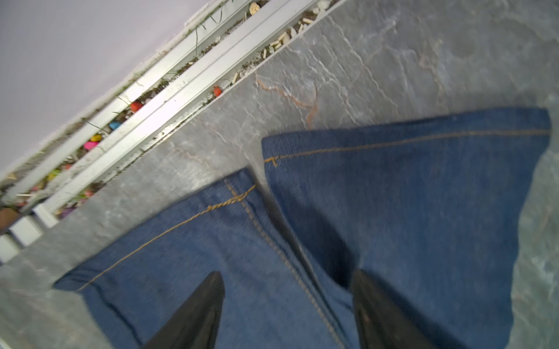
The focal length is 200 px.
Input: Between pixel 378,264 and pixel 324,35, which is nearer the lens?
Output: Closer: pixel 324,35
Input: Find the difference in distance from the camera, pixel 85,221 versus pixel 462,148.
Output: Around 2.1 centimeters, I think.
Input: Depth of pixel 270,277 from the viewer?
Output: The depth is 14.4 centimeters.
